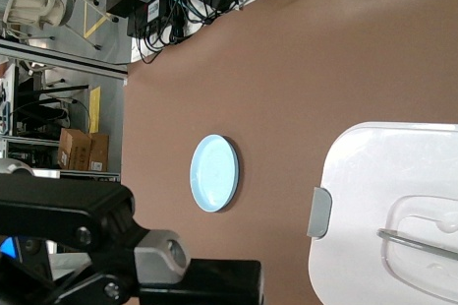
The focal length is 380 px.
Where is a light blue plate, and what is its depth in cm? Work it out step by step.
Position in the image: (213, 176)
Edge pixels: (214, 135), (214, 211)
Apparent span = 211 - 135 = 76 px
Actual span ≈ 18.2 cm
Depth = focal length * actual span / apparent span = 380 * 18.2 / 76 = 91.0 cm
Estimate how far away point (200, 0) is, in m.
0.99
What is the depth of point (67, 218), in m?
0.12
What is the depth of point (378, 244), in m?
0.42
